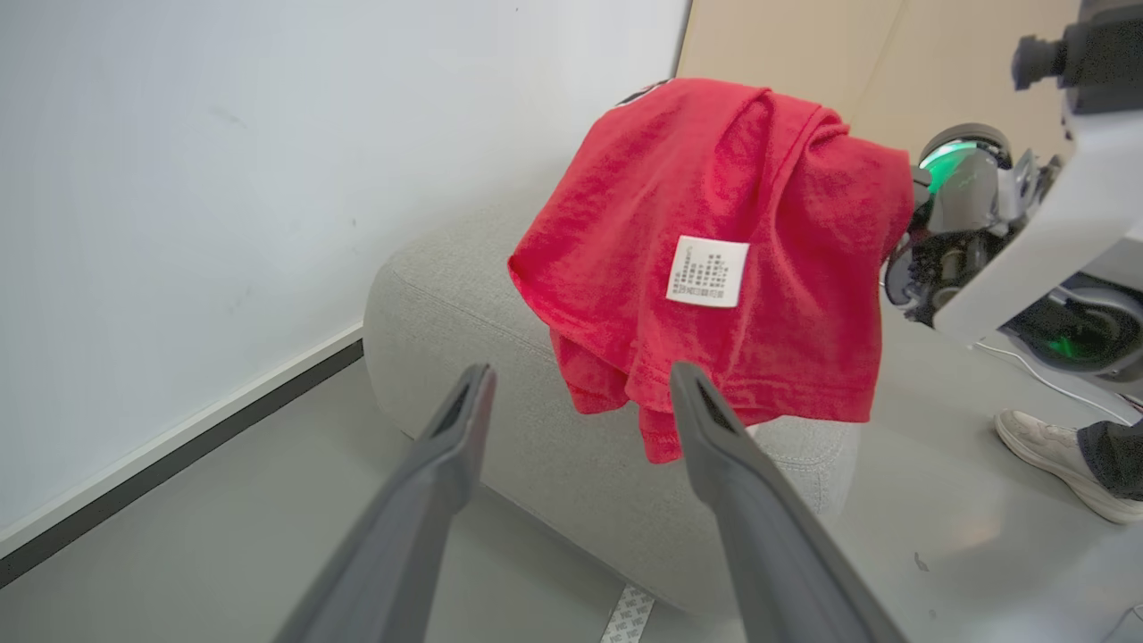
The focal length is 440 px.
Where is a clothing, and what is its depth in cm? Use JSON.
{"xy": [714, 223], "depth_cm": 18.1}
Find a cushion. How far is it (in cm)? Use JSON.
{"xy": [464, 304], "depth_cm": 45.7}
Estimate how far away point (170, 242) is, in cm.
49.1
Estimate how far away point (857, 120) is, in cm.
127.1
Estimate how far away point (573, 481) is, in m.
0.435
